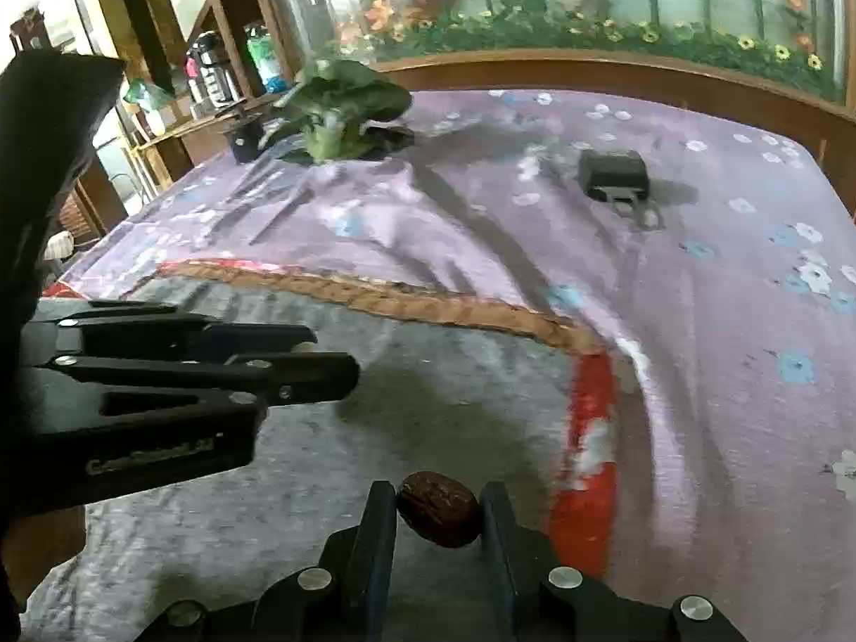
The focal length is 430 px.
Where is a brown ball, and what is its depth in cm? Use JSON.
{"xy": [439, 507], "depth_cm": 11.1}
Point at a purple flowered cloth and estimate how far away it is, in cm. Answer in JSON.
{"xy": [775, 475], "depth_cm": 12.5}
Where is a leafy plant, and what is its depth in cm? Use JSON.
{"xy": [333, 100], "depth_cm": 34.6}
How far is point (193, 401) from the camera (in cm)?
9.4
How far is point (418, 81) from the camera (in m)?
1.097
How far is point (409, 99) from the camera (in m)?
0.363
